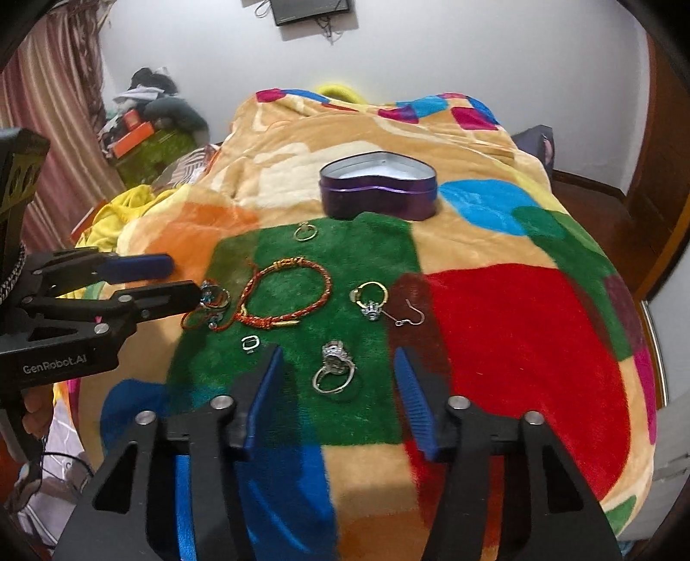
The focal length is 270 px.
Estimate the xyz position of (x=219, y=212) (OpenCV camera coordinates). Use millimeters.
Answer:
(-117, -73, 243)

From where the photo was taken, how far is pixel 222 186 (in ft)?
0.98

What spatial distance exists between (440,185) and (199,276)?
232 mm

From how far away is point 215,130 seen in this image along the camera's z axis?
1.44m

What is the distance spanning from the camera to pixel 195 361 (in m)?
0.13

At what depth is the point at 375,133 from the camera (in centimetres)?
32.6

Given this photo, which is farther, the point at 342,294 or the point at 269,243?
the point at 269,243

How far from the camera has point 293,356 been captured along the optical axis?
0.13 meters

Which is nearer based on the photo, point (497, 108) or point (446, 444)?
point (446, 444)

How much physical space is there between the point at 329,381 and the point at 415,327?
52 millimetres

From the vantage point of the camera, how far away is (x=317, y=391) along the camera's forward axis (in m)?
0.12

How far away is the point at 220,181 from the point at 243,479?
334 millimetres

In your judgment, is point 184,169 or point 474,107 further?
point 184,169

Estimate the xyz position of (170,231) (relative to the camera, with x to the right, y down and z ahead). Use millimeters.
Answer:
(-143, -47, 196)

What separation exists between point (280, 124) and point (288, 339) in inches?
23.49

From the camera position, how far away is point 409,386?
0.10 meters

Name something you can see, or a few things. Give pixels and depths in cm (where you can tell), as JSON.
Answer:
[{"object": "thin gold ring", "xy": [305, 231]}, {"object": "tiny silver clasp", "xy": [250, 344], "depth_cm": 13.6}, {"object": "purple heart-shaped tin", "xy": [380, 190], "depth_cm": 19.5}, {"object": "silver earring hook", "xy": [422, 317], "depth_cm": 13.7}, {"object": "bed", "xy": [495, 143]}, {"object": "stone setting", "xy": [371, 312], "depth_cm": 14.5}]

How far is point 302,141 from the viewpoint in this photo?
1.127 feet
